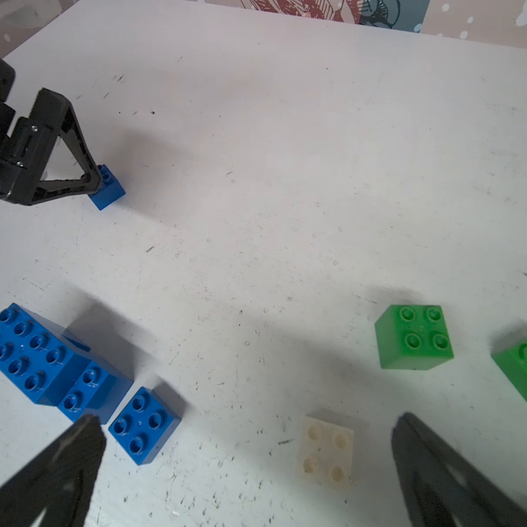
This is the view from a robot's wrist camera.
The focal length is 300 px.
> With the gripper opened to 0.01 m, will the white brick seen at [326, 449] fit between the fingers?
no
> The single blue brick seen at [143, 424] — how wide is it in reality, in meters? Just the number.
0.035
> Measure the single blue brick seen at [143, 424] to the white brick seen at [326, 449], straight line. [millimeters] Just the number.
116
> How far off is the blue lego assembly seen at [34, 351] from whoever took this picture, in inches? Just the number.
7.2
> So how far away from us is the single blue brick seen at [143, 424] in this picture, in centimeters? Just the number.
19.3
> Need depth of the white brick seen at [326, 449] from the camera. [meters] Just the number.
0.176
